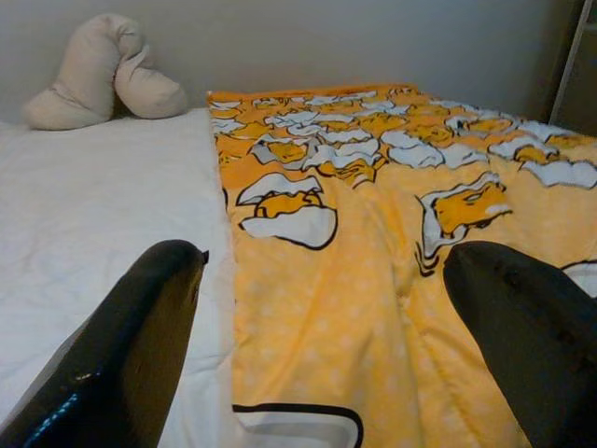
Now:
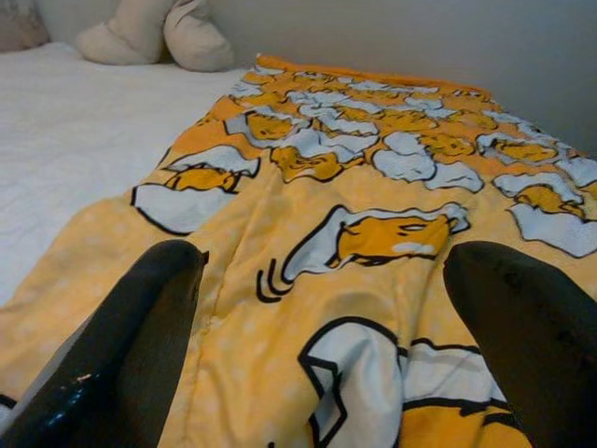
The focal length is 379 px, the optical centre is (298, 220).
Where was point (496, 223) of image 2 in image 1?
[523, 179]
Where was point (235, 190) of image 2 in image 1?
[324, 205]
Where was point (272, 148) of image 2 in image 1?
[316, 166]
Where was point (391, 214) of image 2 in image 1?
[447, 192]
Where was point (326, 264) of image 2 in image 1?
[443, 238]
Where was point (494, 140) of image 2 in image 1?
[458, 122]
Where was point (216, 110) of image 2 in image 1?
[225, 147]
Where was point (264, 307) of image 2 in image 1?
[427, 280]
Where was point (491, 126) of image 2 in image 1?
[445, 112]
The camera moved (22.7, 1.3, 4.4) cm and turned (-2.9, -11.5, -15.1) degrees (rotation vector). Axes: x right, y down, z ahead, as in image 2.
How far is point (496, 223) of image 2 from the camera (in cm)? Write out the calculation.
Same point in image 1: (523, 179)
Lens distortion: small
With the camera's turn undone = (523, 179) rotated by (2.9, 11.5, 15.1) degrees = (648, 233)
Shift in x = 648 − 496 = 152 px
Pixels from centre = 648 − 298 = 350 px
Depth = (focal length × move right − pixels from centre × move ahead) / shift = (379 × 22.7 − 350 × 4.4) / 152 = (8603.3 − 1540) / 152 = 7063.3 / 152 = 46.5 cm
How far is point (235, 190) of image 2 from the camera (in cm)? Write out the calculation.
Same point in image 1: (324, 205)
Lens distortion: small
With the camera's turn undone = (324, 205) rotated by (2.9, 11.5, 15.1) degrees = (408, 203)
Shift in x = 408 − 235 = 173 px
Pixels from centre = 408 − 298 = 110 px
Depth = (focal length × move right − pixels from centre × move ahead) / shift = (379 × 22.7 − 110 × 4.4) / 173 = (8603.3 − 484) / 173 = 8119.3 / 173 = 46.9 cm
